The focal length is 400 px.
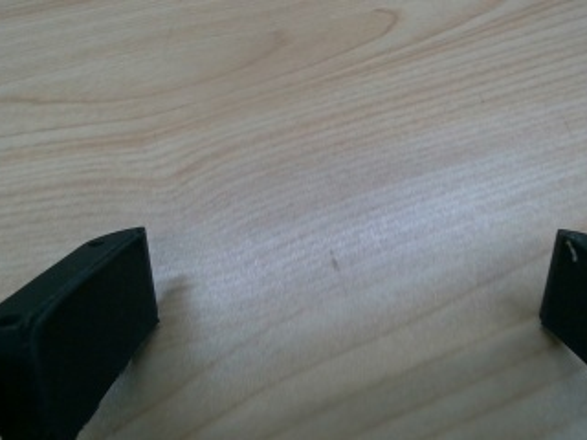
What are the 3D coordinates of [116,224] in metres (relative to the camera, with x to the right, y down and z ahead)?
(-0.047, 0.001, 0.108)

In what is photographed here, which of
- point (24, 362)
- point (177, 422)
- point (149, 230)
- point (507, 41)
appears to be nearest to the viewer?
point (24, 362)

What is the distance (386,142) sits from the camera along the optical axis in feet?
0.387

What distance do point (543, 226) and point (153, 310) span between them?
0.102 metres

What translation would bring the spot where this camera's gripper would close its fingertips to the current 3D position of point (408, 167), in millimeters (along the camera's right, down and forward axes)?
(20, -23, 1)

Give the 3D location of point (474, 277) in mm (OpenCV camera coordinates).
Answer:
(46, 15, 99)

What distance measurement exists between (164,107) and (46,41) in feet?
0.181

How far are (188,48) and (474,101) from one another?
0.318ft

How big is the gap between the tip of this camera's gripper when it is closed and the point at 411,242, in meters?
0.020

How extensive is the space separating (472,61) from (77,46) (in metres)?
0.135

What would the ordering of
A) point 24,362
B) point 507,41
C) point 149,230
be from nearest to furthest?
1. point 24,362
2. point 149,230
3. point 507,41

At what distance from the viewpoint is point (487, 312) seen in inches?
3.73

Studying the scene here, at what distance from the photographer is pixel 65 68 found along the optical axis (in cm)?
13.5

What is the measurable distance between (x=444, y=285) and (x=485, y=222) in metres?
0.022

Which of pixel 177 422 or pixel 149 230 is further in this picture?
pixel 149 230

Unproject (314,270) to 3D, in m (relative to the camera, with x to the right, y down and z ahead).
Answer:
(0.005, 0.013, 0.101)

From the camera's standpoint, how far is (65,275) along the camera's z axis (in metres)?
0.066

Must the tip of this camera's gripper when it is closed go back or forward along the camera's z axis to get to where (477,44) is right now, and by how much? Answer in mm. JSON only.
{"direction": "forward", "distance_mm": 22}

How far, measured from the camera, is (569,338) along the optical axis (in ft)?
0.256

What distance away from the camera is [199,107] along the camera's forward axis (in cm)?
12.6

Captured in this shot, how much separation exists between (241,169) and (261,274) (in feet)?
0.106

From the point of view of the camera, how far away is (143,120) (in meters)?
0.124

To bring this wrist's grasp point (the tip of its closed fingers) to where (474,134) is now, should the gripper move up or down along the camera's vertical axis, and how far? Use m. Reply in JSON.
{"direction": "up", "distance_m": 0.033}

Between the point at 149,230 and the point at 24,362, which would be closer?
the point at 24,362

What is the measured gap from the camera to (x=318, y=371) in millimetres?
90

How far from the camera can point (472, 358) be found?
0.090 m

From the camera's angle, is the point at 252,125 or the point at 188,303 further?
the point at 252,125
